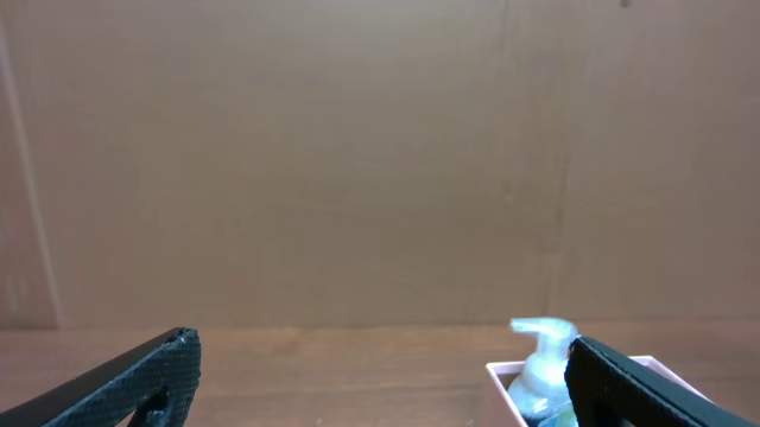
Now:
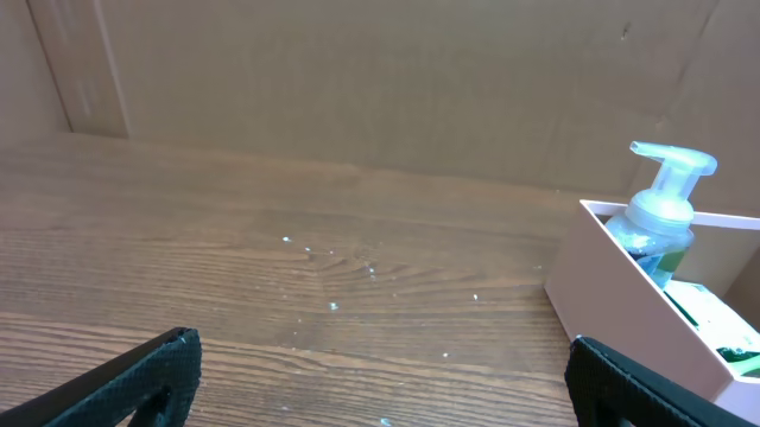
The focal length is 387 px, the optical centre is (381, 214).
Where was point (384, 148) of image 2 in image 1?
[320, 309]
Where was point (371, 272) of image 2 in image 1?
out of view
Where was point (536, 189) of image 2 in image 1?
[465, 328]
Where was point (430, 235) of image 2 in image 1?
[367, 402]
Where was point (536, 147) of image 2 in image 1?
[457, 291]
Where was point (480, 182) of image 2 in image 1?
[413, 328]
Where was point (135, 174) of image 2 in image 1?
[63, 375]
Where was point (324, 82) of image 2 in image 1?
[259, 257]
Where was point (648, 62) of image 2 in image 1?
[532, 213]
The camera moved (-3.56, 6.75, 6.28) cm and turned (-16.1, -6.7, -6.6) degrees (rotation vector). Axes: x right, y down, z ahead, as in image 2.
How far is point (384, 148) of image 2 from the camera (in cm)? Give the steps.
In image 1: (320, 309)
Lens distortion: small
Without the rotation = (320, 309) rotated by (16.1, 6.7, 6.6) degrees = (363, 193)
Shift in y = 193 - 148 = 45 px
Pixels from centre = 193 - 214 = -21 px
Depth = (focal length · move down - pixels from centre · move ahead) / shift = (387 · 6.75 - (-21) · 6.28) / 45 = (2612.25 - (-131.88)) / 45 = 2744.13 / 45 = 61.0 cm
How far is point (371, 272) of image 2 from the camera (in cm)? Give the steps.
In image 1: out of view, so can't triangulate
Estimated depth ≈ 39.2 cm
